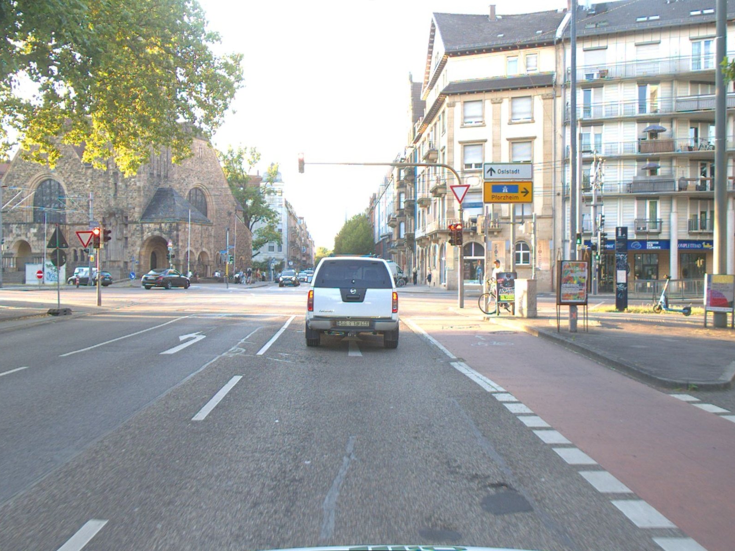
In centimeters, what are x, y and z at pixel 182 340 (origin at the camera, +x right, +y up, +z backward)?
(-399, -134, -1601)

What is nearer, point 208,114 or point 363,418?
point 363,418

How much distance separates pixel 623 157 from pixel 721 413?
50.3 metres

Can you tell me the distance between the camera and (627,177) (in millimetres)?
55518

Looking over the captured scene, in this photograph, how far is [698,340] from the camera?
1484 centimetres

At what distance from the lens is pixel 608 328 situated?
1697 centimetres

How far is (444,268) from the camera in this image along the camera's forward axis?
212 ft

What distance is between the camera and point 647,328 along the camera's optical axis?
17.3 metres

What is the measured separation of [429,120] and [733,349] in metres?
59.0

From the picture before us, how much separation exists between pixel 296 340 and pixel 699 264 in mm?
51585

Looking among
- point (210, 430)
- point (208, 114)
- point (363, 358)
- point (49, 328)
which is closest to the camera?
point (210, 430)

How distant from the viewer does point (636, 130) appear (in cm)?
5567

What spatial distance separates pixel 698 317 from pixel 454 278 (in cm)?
3943

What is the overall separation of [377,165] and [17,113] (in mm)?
16676

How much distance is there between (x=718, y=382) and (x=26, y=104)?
1264 inches

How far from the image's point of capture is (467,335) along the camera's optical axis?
681 inches

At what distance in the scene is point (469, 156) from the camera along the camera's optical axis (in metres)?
60.3

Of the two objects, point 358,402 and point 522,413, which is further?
point 358,402

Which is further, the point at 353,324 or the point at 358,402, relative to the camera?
the point at 353,324

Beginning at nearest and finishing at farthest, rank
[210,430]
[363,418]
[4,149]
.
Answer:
[210,430], [363,418], [4,149]

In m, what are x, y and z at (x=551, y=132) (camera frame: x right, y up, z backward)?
(14.28, 10.66, -57.68)

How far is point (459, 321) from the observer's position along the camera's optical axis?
2163cm

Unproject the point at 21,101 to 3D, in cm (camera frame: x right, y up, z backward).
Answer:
(-1587, 762, -3396)
